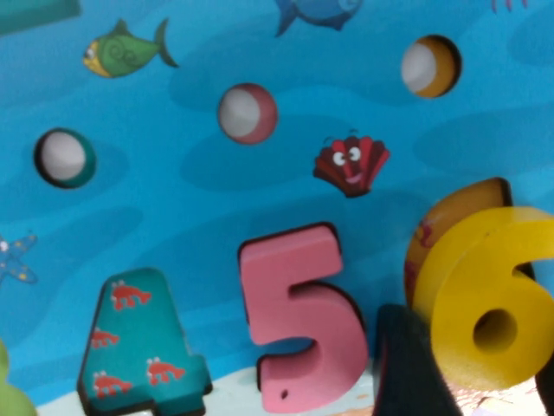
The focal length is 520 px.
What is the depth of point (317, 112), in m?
0.111
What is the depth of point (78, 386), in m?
0.122
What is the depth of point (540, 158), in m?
0.117
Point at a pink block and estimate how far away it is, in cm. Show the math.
Position in the image: (306, 380)
Edges: (250, 329), (354, 310)
Span in the image = √((354 − 250)² + (329 − 310)²) = 106 px
Physical span ≈ 2.3 cm
Depth = focal length × physical span ÷ span in the image = 520 × 2.3 ÷ 106 = 11.3 cm
